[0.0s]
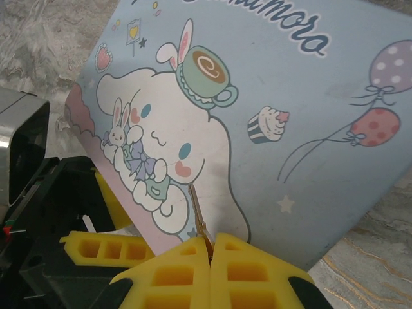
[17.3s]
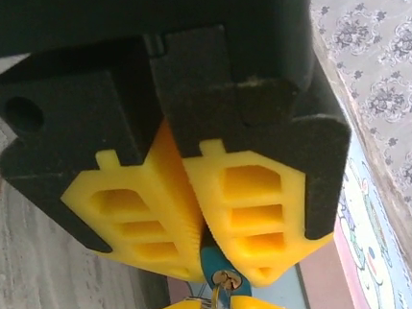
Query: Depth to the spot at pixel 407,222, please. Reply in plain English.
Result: The camera sees the spot at pixel 407,222 at a depth of 472mm.
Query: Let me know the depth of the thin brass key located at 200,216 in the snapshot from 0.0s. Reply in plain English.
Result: By my estimate, the thin brass key located at 200,216 in the snapshot from 0.0s is 102mm from the camera.
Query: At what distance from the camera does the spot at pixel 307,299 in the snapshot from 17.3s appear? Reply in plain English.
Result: Looking through the camera, the spot at pixel 307,299 in the snapshot from 17.3s is about 123mm away.
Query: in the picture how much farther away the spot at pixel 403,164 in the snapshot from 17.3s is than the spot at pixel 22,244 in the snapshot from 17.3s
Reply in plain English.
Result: The spot at pixel 403,164 in the snapshot from 17.3s is farther from the camera than the spot at pixel 22,244 in the snapshot from 17.3s by 378mm.
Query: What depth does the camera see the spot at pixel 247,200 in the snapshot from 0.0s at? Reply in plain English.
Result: Seen from the camera, the spot at pixel 247,200 in the snapshot from 0.0s lies at a depth of 97mm.
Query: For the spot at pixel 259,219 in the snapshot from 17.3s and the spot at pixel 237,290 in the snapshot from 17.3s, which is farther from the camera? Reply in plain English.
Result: Of the spot at pixel 259,219 in the snapshot from 17.3s and the spot at pixel 237,290 in the snapshot from 17.3s, the one sitting further away is the spot at pixel 237,290 in the snapshot from 17.3s.
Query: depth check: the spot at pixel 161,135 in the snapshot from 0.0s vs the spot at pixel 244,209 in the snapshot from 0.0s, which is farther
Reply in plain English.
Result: Comparing the spot at pixel 244,209 in the snapshot from 0.0s and the spot at pixel 161,135 in the snapshot from 0.0s, the more distant object is the spot at pixel 161,135 in the snapshot from 0.0s.
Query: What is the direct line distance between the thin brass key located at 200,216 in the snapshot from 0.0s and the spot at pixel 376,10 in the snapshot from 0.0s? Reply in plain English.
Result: The 3D distance between the thin brass key located at 200,216 in the snapshot from 0.0s and the spot at pixel 376,10 in the snapshot from 0.0s comes to 94mm.
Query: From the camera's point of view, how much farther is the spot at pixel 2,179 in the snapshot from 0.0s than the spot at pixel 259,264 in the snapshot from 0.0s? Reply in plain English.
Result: Relative to the spot at pixel 259,264 in the snapshot from 0.0s, the spot at pixel 2,179 in the snapshot from 0.0s is further back by 26mm.
